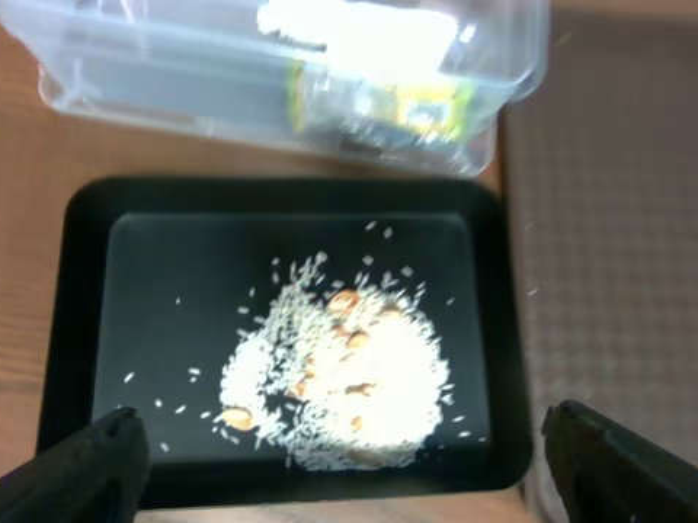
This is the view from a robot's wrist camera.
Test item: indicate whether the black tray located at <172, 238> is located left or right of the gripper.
left
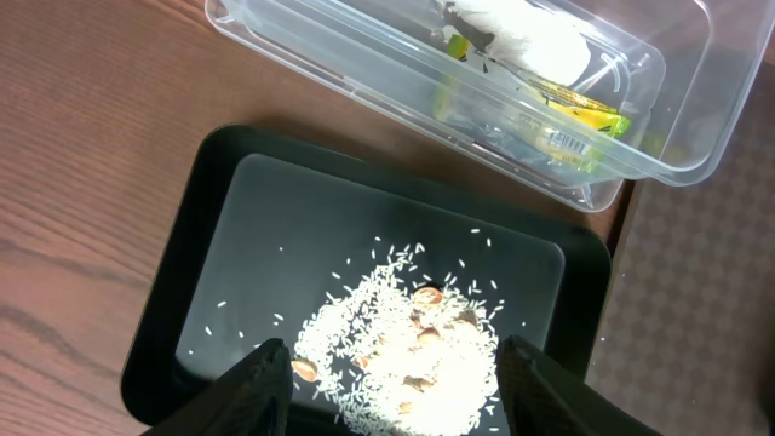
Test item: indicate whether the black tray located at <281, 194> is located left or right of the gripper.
left
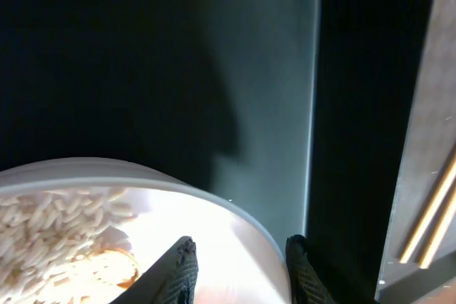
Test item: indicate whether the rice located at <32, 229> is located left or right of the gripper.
left
